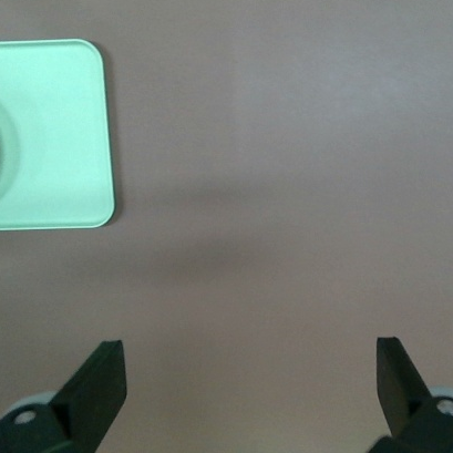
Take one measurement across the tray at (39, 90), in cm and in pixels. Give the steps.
True size ≈ 26.7 cm
Opposite edges: (13, 43), (18, 229)
Size in the image = √((18 - 13)² + (229 - 43)²) = 186 px
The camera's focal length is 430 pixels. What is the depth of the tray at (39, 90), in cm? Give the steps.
Depth = focal length × true size / size in the image = 430 × 26.7 / 186 = 61.7 cm
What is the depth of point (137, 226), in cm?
62.9
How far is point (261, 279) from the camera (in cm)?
63.7
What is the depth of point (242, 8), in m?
0.578
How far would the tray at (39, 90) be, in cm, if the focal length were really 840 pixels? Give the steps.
Depth = focal length × true size / size in the image = 840 × 26.7 / 186 = 120.6 cm
